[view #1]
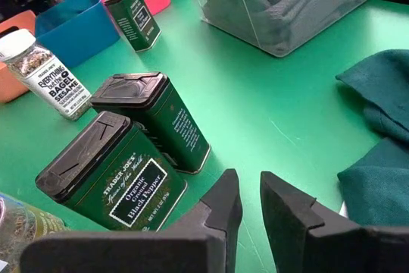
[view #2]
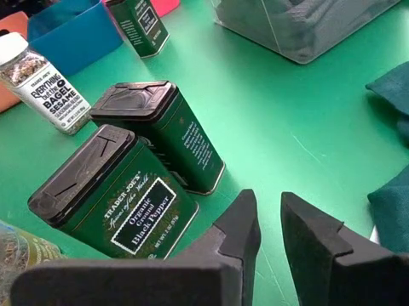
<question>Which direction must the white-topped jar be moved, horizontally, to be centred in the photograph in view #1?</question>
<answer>right</answer>
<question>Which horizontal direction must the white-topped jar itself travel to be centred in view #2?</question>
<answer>right</answer>
